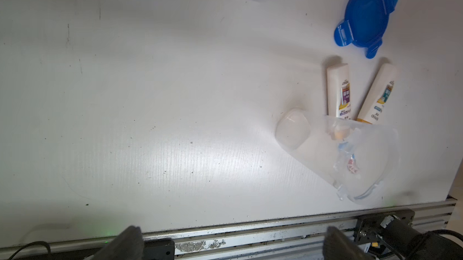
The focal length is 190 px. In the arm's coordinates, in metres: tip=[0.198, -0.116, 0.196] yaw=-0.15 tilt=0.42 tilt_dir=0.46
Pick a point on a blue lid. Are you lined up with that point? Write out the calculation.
Blue lid: pixel (361, 29)
Going straight down, the gripper lands at: (187, 139)
Gap right in the image ~ 0.285 m
Gap up in the image ~ 0.151 m
Image right, in the arm's axes = (cos(yaw), sin(yaw)) = (cos(-0.15), sin(-0.15)) = (0.989, -0.149)
Image up, in the arm's axes = (-sin(yaw), cos(yaw)) = (0.149, 0.989)
Move = gap right * image right + gap up * image up = 0.285 * (0.989, -0.149) + 0.151 * (0.149, 0.989) = (0.304, 0.107) m
New position = tip + move = (0.198, -0.116) + (0.304, 0.107) = (0.502, -0.009) m
Distance to move = sqrt(0.304**2 + 0.107**2) = 0.322 m
Lined up (within 0.02 m)? 0.322 >= 0.02, so no
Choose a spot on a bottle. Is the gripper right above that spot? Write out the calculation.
Bottle: pixel (381, 88)
Going straight down, the gripper lands at: (187, 139)
Gap right in the image ~ 0.335 m
Gap up in the image ~ 0.064 m
Image right, in the arm's axes = (cos(yaw), sin(yaw)) = (cos(-0.15), sin(-0.15)) = (0.989, -0.149)
Image up, in the arm's axes = (-sin(yaw), cos(yaw)) = (0.149, 0.989)
Move = gap right * image right + gap up * image up = 0.335 * (0.989, -0.149) + 0.064 * (0.149, 0.989) = (0.341, 0.013) m
New position = tip + move = (0.198, -0.116) + (0.341, 0.013) = (0.539, -0.103) m
Distance to move = sqrt(0.341**2 + 0.013**2) = 0.341 m
Lined up (within 0.02 m)? 0.341 >= 0.02, so no
